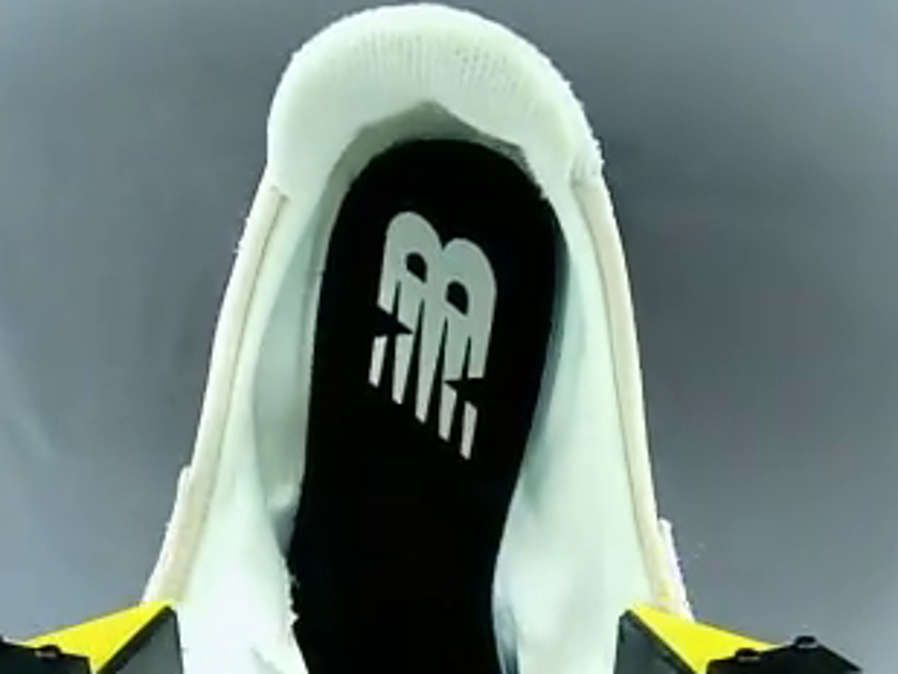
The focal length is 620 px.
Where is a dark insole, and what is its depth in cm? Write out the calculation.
Location: (443, 268)
Edges: (307, 463), (512, 486)
Size in pixels = sqrt((512 - 307)^2 + (486 - 463)^2) = 206 px
Physical size ≈ 5.5 cm
Depth = focal length * physical size / size in pixels = 620 * 5.5 / 206 = 16.6 cm
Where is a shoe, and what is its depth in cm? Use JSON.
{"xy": [475, 477], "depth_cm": 15.9}
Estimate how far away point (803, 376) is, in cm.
18.2
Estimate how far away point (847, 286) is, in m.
0.18
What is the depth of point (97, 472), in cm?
21.4
